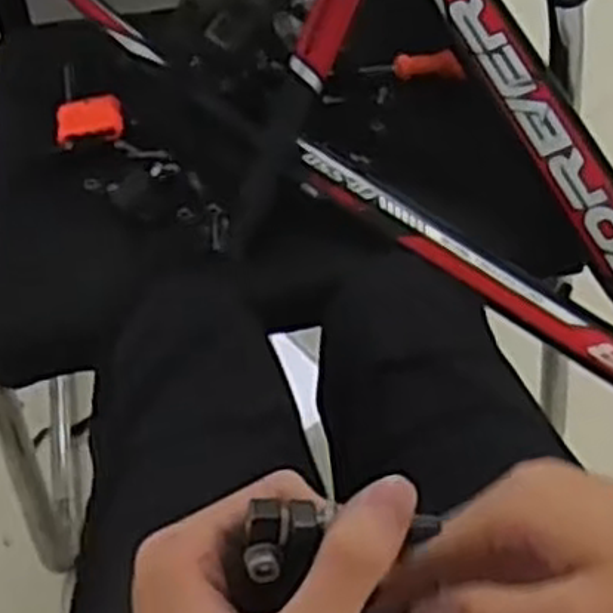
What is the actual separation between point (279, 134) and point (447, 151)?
637mm

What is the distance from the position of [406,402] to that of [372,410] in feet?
0.070

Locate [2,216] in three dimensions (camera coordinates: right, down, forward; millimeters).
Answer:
(-247, -73, 855)

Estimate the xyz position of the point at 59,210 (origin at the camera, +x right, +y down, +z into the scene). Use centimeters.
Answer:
(-19.8, -7.7, 84.4)

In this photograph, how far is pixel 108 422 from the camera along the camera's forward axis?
2.195ft

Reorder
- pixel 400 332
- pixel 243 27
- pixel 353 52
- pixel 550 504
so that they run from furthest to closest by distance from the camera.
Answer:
1. pixel 353 52
2. pixel 243 27
3. pixel 400 332
4. pixel 550 504

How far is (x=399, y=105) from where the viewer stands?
138.1cm

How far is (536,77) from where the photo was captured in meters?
0.763

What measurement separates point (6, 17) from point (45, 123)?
0.717 feet

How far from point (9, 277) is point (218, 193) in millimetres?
179

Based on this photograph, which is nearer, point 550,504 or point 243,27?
point 550,504

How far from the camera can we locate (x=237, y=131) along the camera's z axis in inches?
31.72

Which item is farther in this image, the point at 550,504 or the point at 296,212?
the point at 296,212

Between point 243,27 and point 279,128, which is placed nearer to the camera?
point 243,27

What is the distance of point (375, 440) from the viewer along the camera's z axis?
61.5 centimetres

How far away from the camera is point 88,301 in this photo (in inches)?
31.39

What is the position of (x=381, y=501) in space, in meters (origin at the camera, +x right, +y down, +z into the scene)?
(0.022, 0.057, 0.306)

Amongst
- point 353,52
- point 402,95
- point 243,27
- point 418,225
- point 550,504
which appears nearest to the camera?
point 550,504

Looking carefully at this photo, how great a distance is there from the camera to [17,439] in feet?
3.041

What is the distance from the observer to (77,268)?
0.808 meters

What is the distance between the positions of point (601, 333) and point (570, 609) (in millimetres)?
465

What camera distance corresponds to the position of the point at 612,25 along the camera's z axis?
1822mm

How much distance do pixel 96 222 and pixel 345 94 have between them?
25.2 cm
